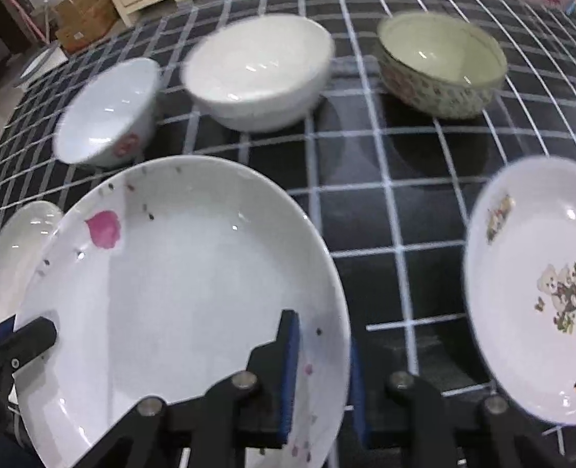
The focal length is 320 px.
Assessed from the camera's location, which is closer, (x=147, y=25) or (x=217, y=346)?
(x=217, y=346)

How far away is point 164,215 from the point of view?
0.157 m

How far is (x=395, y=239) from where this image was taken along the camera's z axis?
0.180 metres

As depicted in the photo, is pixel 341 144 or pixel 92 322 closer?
pixel 92 322

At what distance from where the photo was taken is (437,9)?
0.876ft

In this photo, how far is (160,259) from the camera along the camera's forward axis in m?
0.156

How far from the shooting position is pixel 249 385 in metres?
0.071

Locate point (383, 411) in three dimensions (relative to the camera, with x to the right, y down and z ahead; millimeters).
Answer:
(22, 43, 63)

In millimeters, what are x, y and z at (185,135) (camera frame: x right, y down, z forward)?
(-88, -82, 241)

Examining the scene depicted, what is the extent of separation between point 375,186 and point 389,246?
42mm

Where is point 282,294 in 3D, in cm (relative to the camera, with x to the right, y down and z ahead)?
(-0.2, 2.6, 13.1)

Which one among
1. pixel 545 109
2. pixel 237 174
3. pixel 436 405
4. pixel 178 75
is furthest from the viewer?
pixel 178 75

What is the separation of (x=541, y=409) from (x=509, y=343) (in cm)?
4.7

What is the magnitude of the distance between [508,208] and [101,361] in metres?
0.261

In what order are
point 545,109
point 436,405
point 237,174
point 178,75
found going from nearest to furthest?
point 436,405 < point 237,174 < point 545,109 < point 178,75

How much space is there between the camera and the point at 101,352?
14.4 centimetres

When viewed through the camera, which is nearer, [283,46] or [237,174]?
[237,174]

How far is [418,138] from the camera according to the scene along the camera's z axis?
0.664 ft

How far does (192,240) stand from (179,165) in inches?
1.51

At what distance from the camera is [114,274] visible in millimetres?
157

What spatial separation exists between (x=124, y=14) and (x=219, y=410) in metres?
2.038

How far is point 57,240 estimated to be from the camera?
0.141 m

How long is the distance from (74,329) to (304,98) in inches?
7.96
